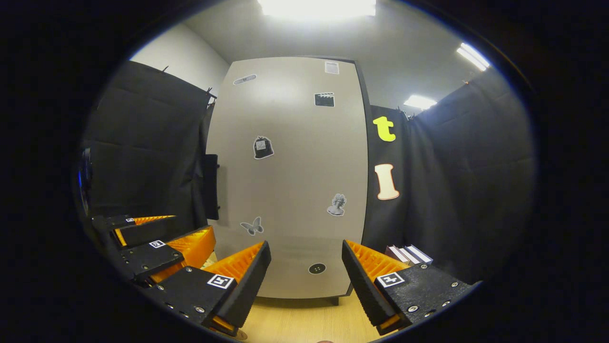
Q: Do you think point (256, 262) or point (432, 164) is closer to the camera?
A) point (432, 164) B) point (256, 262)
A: B) point (256, 262)
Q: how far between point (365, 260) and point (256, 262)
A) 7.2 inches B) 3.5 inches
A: B) 3.5 inches
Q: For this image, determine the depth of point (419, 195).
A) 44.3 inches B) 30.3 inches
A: B) 30.3 inches
